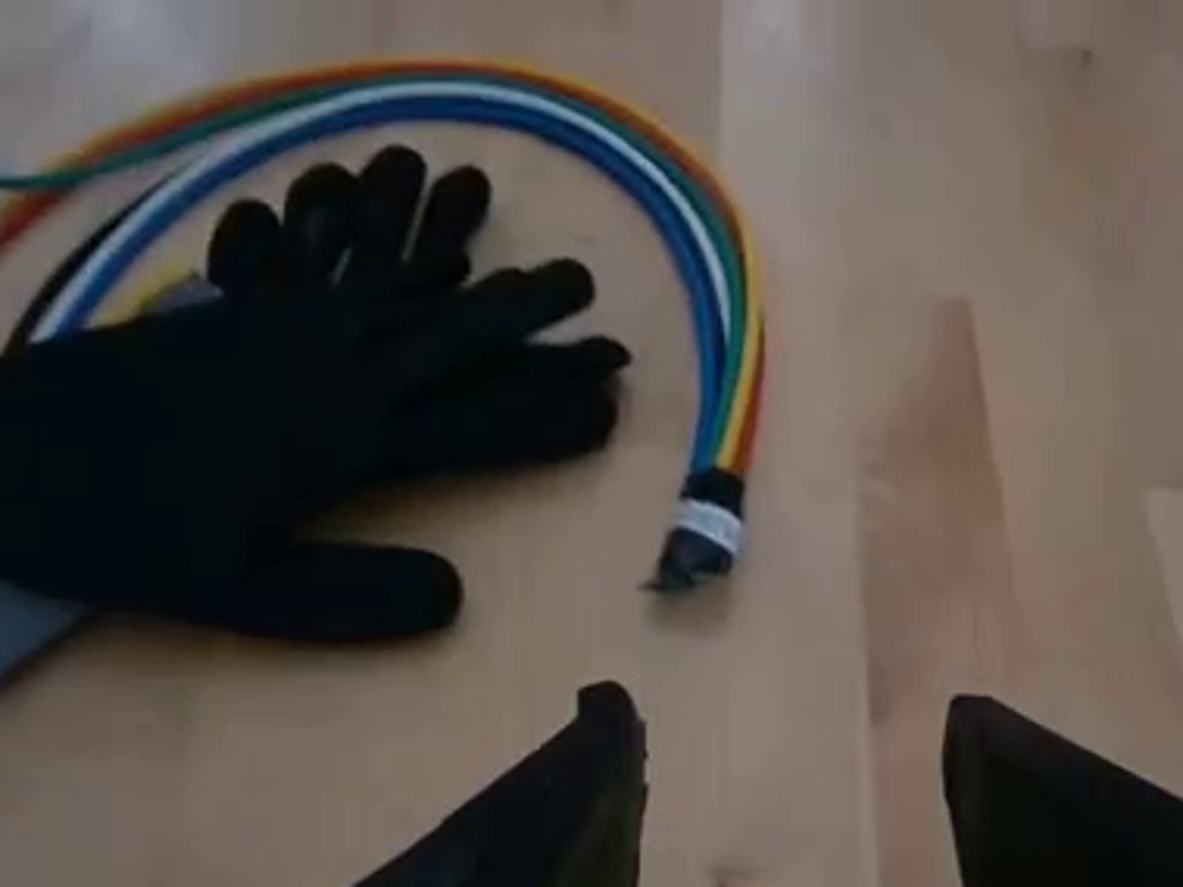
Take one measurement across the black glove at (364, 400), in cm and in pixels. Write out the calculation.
True span ~ 16.4 cm
Opposite edges: (59, 595), (575, 266)
Span in the image = sqrt((575 - 59)**2 + (595 - 266)**2) = 612 px
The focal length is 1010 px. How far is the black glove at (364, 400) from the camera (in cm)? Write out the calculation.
Distance = focal length * true span / span in the image = 1010 * 16.4 / 612 = 27.1 cm
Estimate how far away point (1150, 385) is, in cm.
32.6
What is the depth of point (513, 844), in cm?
7.2
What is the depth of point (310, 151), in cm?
37.7
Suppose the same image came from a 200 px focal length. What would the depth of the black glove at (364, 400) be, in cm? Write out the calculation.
Distance = focal length * true span / span in the image = 200 * 16.4 / 612 = 5.4 cm
